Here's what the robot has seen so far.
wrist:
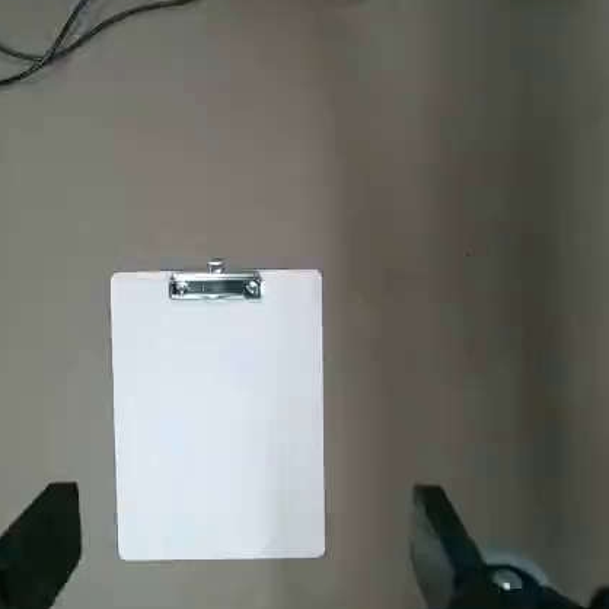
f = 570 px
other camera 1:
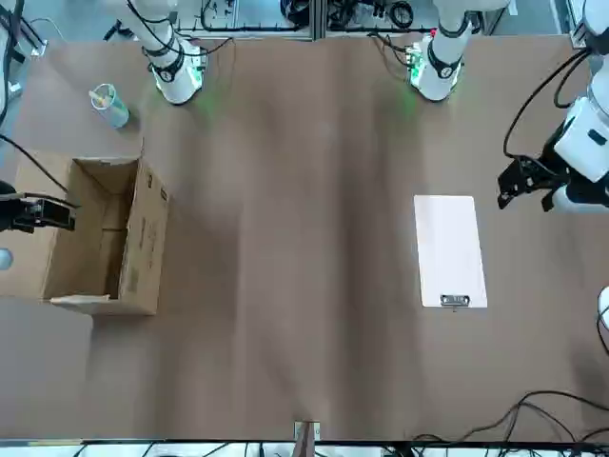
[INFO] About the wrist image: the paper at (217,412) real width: 8.7 in.
